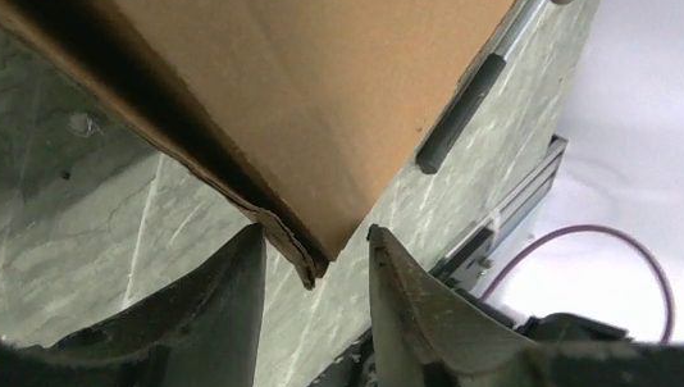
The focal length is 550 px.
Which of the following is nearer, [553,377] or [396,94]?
[553,377]

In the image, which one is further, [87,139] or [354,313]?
[354,313]

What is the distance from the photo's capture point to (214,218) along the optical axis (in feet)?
0.647

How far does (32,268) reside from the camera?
14.8 cm

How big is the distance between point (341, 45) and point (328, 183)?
0.103 feet

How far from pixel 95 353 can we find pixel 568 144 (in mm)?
636

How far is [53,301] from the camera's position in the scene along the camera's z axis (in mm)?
158

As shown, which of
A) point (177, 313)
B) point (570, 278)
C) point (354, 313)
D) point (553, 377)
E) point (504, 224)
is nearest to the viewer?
point (553, 377)

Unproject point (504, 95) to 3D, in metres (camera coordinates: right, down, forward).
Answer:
(0.115, -0.070, 0.390)

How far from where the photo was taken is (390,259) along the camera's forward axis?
113 mm

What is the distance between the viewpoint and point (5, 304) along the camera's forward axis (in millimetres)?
146

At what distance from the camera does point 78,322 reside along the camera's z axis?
0.170 metres

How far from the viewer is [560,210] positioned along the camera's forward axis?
67.3 cm

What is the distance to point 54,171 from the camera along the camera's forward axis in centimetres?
13.9

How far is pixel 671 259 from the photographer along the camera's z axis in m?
0.603

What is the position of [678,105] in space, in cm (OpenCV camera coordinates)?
(32.7, -8.6, 53.2)

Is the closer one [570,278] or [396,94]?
[396,94]

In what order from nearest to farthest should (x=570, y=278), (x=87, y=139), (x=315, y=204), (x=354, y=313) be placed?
(x=315, y=204), (x=87, y=139), (x=354, y=313), (x=570, y=278)

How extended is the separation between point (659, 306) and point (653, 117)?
227 mm

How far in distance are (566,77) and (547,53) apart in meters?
0.097

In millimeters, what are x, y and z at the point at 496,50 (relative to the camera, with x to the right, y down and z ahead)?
(91, -85, 324)

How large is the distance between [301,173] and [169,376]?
0.191 feet

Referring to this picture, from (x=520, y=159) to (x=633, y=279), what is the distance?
25.5 centimetres
